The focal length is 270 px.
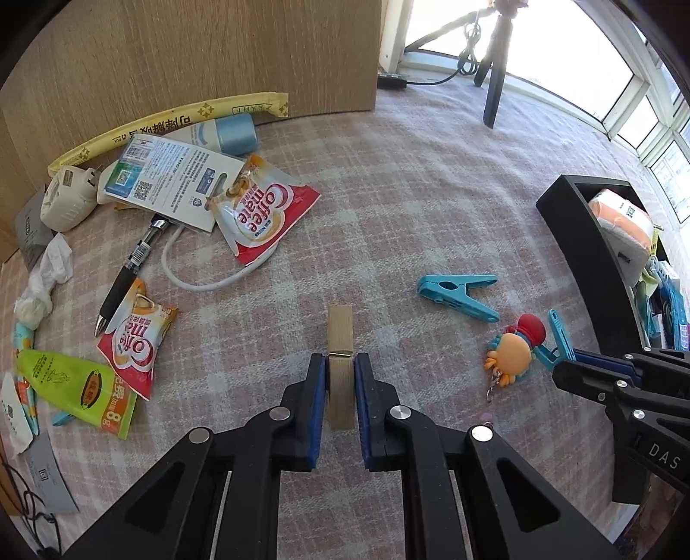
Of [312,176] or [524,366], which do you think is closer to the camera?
[524,366]

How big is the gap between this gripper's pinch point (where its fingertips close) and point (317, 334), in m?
0.019

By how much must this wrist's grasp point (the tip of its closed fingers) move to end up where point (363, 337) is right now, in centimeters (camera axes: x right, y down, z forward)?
(1.2, -1.1, 1.0)

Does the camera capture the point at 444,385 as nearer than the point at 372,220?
Yes

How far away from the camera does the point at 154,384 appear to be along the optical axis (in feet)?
0.393

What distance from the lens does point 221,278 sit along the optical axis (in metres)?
0.146

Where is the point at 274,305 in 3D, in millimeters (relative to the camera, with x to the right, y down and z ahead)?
(-37, 7, 143)

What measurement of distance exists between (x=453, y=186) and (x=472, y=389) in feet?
0.495

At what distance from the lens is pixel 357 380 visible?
10.3 centimetres

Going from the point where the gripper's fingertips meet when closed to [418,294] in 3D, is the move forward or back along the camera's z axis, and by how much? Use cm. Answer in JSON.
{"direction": "forward", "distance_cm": 2.1}

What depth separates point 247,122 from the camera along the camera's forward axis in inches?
6.48

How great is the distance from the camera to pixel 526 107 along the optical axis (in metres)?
0.294

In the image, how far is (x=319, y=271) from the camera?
6.00 inches

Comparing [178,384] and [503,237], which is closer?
[178,384]

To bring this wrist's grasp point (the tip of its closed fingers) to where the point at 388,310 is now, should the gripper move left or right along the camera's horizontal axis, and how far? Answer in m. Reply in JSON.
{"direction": "right", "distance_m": 0.027}

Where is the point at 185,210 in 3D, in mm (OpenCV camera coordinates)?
(-103, -54, 148)

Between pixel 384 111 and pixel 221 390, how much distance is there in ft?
0.894

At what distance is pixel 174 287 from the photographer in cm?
14.2

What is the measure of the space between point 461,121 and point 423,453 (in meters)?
0.311

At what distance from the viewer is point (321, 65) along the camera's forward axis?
6.44 inches

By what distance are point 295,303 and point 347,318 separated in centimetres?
3.1

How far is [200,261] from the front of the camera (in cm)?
14.9

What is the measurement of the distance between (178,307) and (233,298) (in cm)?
3.7

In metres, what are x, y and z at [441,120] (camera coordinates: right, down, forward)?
(0.106, -0.182, 0.224)

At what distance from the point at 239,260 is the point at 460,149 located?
0.216 m
